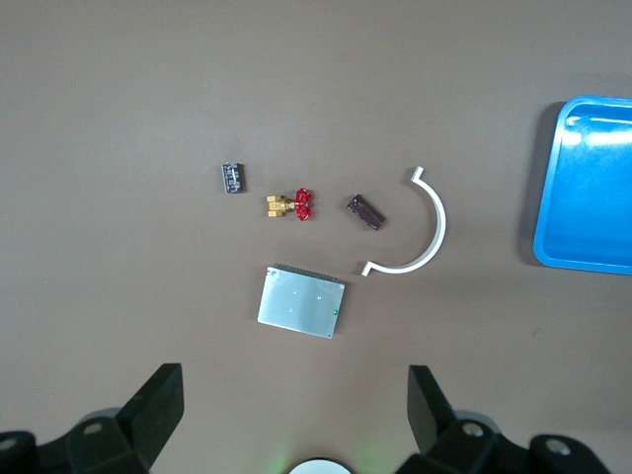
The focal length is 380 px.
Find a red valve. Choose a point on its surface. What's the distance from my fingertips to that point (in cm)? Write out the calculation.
Where the fingertips would meet: at (295, 385), depth ≈ 16.4 cm
Red valve: at (303, 204), depth ≈ 60.7 cm
Ahead = object depth − fingertip depth = 60.7 − 16.4 = 44.3 cm
Right of the fingertips ≈ -1.4 cm
Down from the fingertips ≈ -12.0 cm
Straight-line distance = √(ahead² + right² + down²) = √(44.3² + (-1.4)² + (-12.0)²) = 45.9 cm
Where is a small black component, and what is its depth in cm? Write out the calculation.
Pixel: (358, 206)
Edge pixels: (351, 199), (380, 224)
Apparent size = √((380 − 351)² + (224 − 199)²) = 38 px
Physical size ≈ 6.3 cm
Depth = focal length × physical size / apparent size = 380 × 6.3 / 38 = 63.0 cm
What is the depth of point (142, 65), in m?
0.624
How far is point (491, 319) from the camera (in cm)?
66.2
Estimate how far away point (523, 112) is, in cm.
60.3
